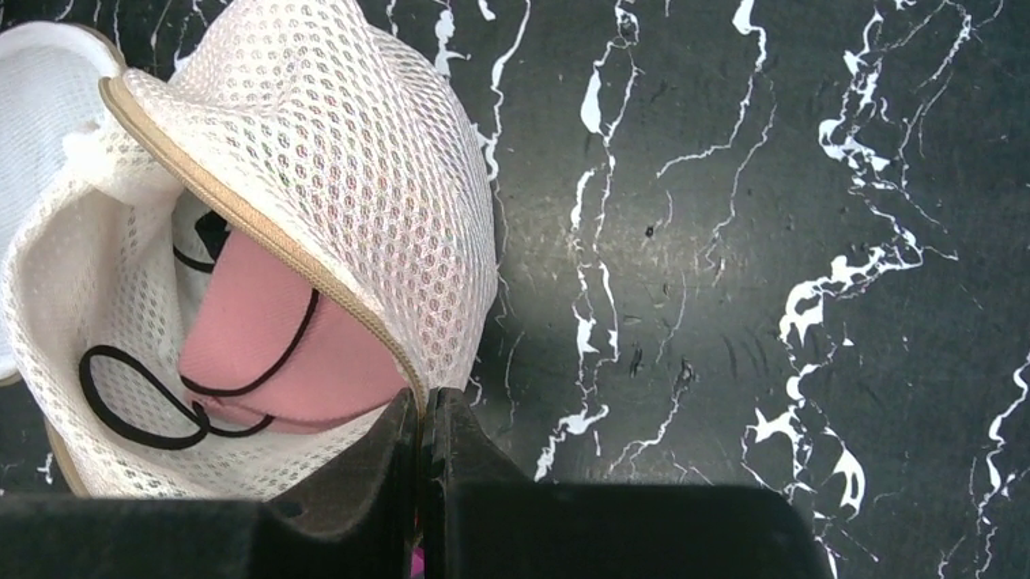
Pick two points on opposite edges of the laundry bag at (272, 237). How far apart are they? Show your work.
Actual size ~ 15.6 cm
Edge pixels: (23, 380), (469, 125)
Size in pixels = sqrt((469 - 23)**2 + (380 - 125)**2) = 514 px
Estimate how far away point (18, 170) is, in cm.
28.6
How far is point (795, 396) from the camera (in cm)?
25.0
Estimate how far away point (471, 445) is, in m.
0.102
